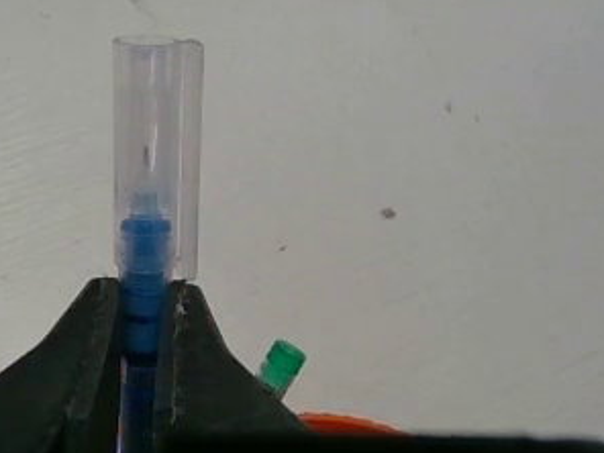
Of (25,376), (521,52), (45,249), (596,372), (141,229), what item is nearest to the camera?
(25,376)

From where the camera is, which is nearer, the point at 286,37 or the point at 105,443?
the point at 105,443

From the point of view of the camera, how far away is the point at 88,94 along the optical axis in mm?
359

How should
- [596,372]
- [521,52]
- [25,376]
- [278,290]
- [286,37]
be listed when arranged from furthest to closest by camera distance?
[521,52], [286,37], [596,372], [278,290], [25,376]

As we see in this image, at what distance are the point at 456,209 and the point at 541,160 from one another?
0.06 m

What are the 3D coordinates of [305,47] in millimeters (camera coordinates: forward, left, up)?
(406, -1, 90)

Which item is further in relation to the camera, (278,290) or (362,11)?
(362,11)

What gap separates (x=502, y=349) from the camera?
367mm

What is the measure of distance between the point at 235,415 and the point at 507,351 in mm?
299

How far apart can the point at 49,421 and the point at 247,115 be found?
12.10 inches

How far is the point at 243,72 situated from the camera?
0.39 m

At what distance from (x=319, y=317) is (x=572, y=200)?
14.9cm

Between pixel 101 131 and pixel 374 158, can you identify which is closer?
pixel 101 131

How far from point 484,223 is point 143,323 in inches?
11.24

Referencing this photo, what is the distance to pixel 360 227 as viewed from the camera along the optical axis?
14.63 inches

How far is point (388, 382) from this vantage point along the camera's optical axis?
34.4cm

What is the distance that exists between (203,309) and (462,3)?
0.36 m

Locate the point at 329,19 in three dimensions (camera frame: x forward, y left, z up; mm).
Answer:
(418, -13, 107)

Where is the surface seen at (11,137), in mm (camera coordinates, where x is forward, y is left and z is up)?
(338, 128, 39)

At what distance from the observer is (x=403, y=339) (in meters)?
0.35

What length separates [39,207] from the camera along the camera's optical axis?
32.9cm

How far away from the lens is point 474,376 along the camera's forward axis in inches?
14.06

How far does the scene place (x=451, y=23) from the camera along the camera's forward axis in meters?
0.44
